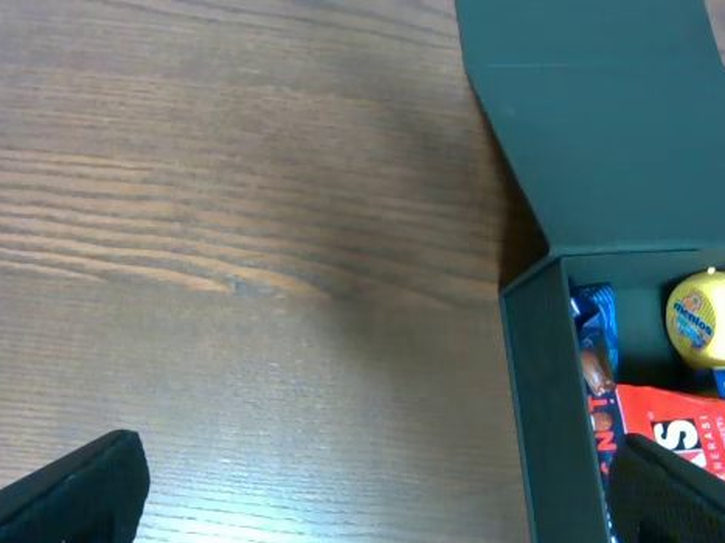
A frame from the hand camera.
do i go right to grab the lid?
yes

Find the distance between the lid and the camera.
0.291 metres

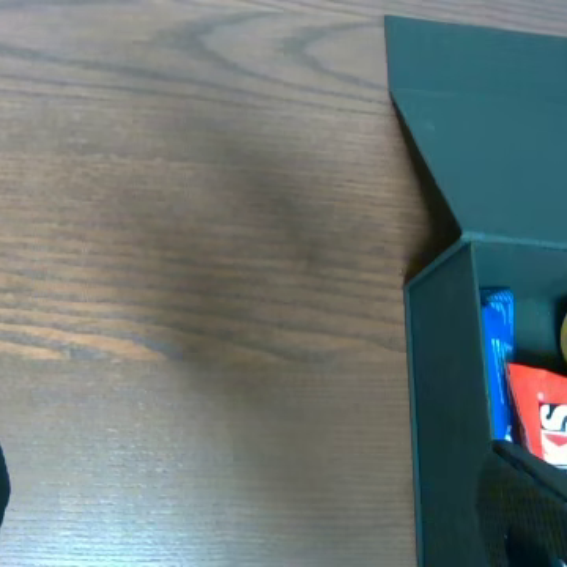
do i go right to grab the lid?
yes

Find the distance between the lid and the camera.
0.333 metres

